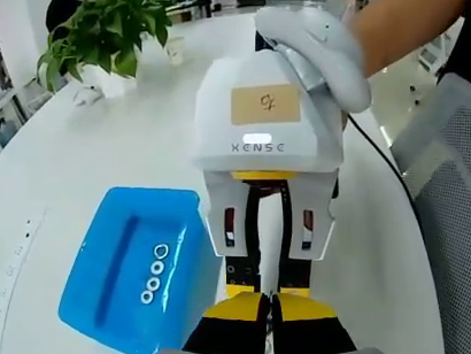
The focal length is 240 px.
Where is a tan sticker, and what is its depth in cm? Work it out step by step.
Location: (267, 102)
Edges: (231, 106), (299, 102)
Span in pixels = √((299 − 231)² + (106 − 102)²) = 68 px
Real span ≈ 2.5 cm
Depth = focal length × real span / span in pixels = 240 × 2.5 / 68 = 8.8 cm
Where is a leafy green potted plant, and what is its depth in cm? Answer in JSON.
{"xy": [95, 47], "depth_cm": 37.0}
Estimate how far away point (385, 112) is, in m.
1.777
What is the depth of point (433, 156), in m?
0.294
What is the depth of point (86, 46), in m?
0.363
